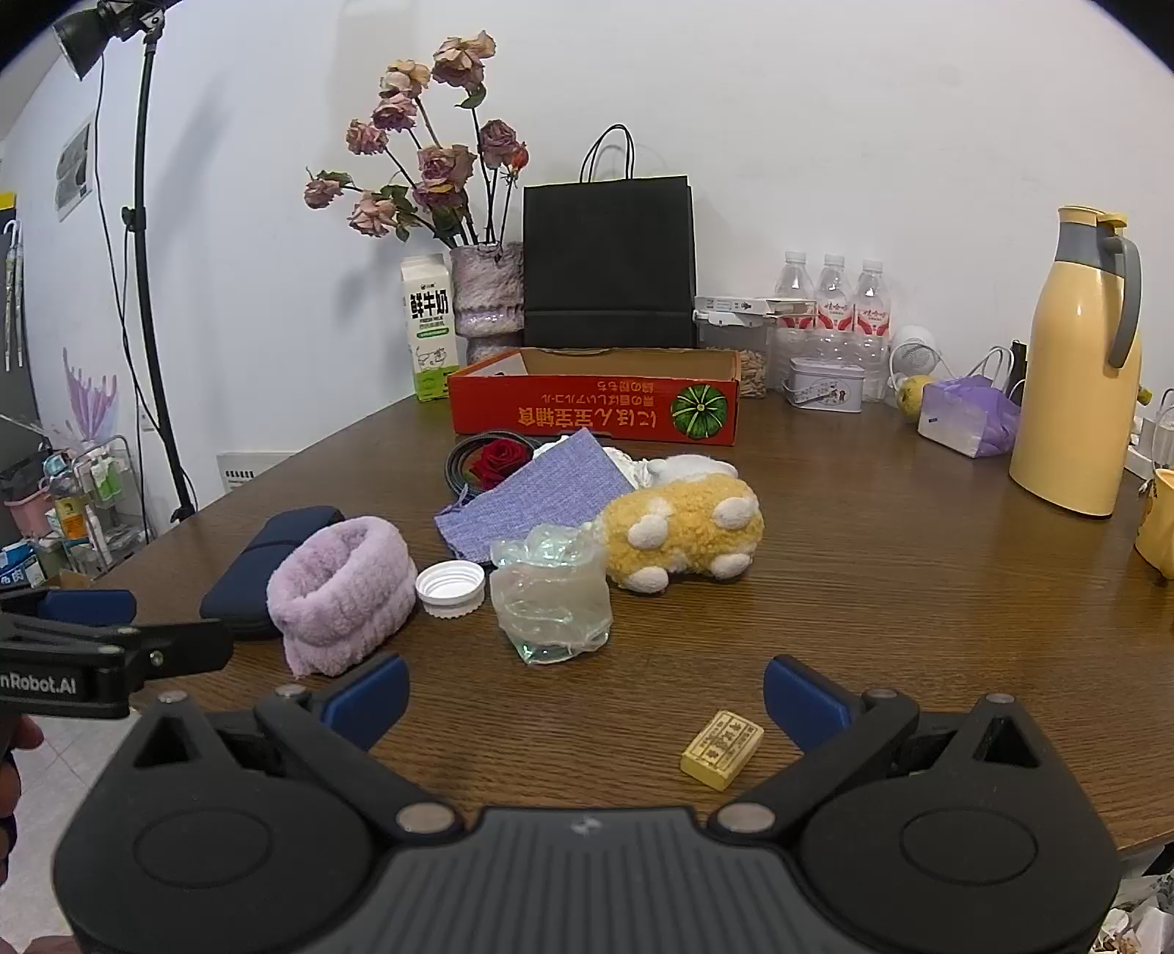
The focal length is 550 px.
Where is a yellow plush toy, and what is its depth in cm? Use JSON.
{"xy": [703, 525], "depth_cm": 30.5}
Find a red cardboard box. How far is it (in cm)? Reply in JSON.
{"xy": [625, 392], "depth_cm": 55.8}
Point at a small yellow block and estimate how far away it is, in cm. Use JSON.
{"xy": [723, 746], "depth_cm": 19.9}
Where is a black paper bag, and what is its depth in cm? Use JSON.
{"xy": [609, 249], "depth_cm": 70.9}
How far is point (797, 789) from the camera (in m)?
0.061
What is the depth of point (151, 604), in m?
0.314
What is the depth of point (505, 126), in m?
0.592
